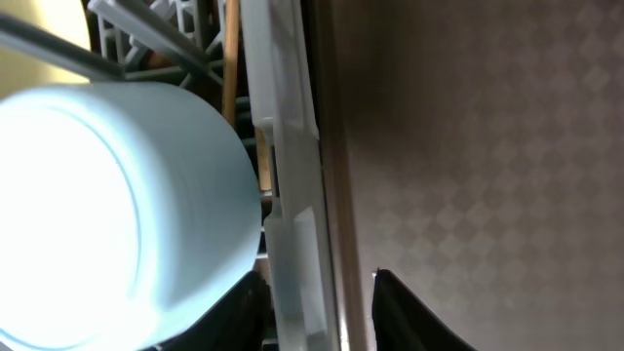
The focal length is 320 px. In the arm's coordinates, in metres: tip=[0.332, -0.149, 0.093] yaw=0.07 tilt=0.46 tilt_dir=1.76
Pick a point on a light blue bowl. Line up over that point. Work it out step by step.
Light blue bowl: at (107, 204)
Going straight down, the gripper lands at: (322, 233)
Error right in the image ≈ -0.063 m
Error up in the image ≈ 0.024 m
Image right, in the arm's axes = (cos(yaw), sin(yaw)) = (cos(0.07), sin(0.07)) = (0.998, 0.070)
Image up, in the arm's axes = (-sin(yaw), cos(yaw)) = (-0.070, 0.998)
Move = error right × image right + error up × image up = -0.063 × (0.998, 0.070) + 0.024 × (-0.070, 0.998) = (-0.065, 0.020) m
Goal = tip + move = (0.332, -0.149) + (-0.065, 0.020) = (0.267, -0.129) m
Length of the move = √((-0.065)² + 0.020²) = 0.068 m
Lined up before moving (within 0.02 m)? 0.068 ≥ 0.02, so no
